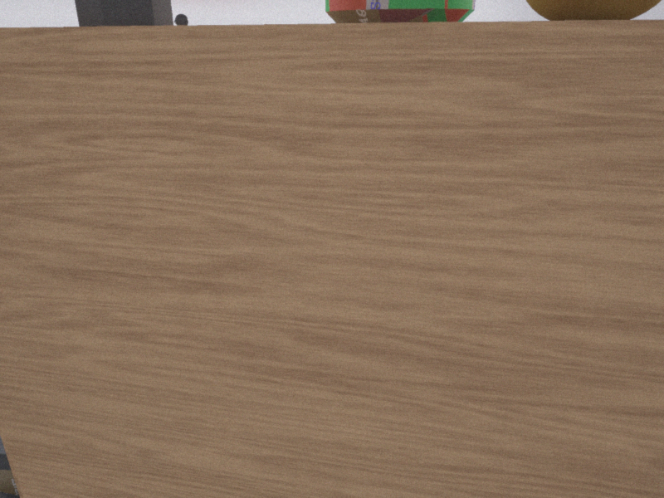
1. Compute the depth of the surface at (116, 253) in camera coordinates.
[A] 26 cm
[B] 15 cm
[A] 26 cm
2. Please compute the straight-line distance between the surface at (73, 180) and the surface at (92, 381).
[A] 12 cm
[B] 5 cm
[C] 8 cm
[A] 12 cm
3. Taking the surface at (464, 126) as the closer one, how much farther is the surface at (367, 10)?
[A] 30 cm
[B] 4 cm
[C] 7 cm
[D] 15 cm
[B] 4 cm
4. How far does the surface at (92, 381) lie from the point of view of this shot?
[A] 21 cm
[B] 29 cm
[B] 29 cm
5. In three-dimensional space, how far apart are the surface at (116, 253) and the surface at (596, 456)?
[A] 24 cm
[B] 123 cm
[C] 72 cm
[D] 42 cm
[A] 24 cm
6. The surface at (596, 456) is how far from the camera?
[A] 24 cm
[B] 94 cm
[C] 48 cm
[A] 24 cm
7. The surface at (383, 317) is how far from the camera?
[A] 131 cm
[B] 42 cm
[C] 24 cm
[D] 74 cm
[C] 24 cm
8. Guess how far the surface at (73, 180) is from the lens.
[A] 14 cm
[B] 25 cm
[B] 25 cm
